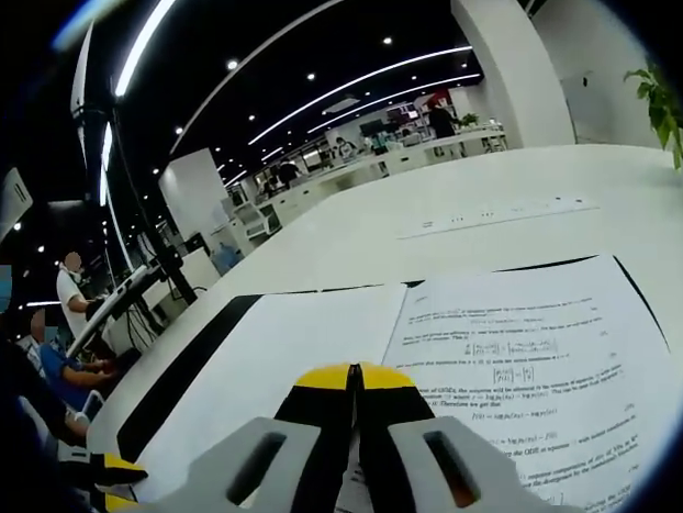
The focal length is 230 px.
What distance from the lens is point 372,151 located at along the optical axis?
509.5 centimetres

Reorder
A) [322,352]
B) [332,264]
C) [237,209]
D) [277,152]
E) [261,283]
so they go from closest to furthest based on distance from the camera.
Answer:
[322,352] < [332,264] < [261,283] < [237,209] < [277,152]

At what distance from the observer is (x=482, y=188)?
1.152ft

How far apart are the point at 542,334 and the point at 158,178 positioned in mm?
5636

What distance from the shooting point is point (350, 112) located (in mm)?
5299

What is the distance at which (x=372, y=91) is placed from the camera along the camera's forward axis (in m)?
5.063

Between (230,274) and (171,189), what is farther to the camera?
(171,189)

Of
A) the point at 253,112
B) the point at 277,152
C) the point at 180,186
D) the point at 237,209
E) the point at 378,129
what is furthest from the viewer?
the point at 277,152

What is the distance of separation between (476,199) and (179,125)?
168.68 inches

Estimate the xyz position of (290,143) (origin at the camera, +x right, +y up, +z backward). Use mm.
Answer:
(-1391, 3057, -5637)

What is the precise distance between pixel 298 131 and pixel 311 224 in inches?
234.47

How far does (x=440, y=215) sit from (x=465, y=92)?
6670 mm

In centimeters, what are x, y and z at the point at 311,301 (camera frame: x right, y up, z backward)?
(-3.1, -4.7, -23.6)

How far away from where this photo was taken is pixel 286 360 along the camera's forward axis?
165 millimetres

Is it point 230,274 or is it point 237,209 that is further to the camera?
point 237,209

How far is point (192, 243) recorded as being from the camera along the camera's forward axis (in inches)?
150.60

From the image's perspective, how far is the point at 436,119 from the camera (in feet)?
11.129

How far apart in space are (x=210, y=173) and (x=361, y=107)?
4.141 metres

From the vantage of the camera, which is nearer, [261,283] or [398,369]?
[398,369]

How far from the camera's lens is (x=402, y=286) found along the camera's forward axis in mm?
188

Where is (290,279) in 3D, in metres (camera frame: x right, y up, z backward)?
(-0.073, -0.033, -0.326)

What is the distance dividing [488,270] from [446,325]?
0.076 meters

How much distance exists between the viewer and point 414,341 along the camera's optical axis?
0.129 metres
